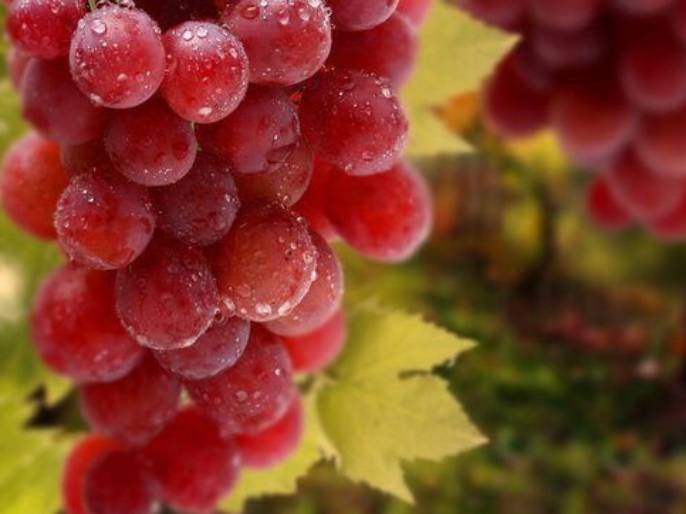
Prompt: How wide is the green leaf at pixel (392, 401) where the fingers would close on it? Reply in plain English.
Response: It's about 4.2 centimeters across.

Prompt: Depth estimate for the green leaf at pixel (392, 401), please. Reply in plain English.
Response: 36.4 centimeters, roughly.

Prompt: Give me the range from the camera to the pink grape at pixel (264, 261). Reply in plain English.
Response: About 28.1 centimeters.

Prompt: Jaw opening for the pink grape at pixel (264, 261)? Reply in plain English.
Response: Roughly 2.2 centimeters.

